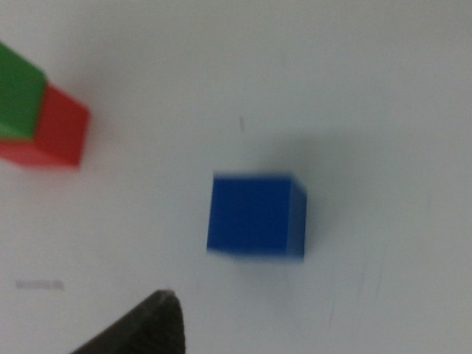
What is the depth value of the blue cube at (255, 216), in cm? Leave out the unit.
30.8
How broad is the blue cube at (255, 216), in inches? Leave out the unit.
2.5
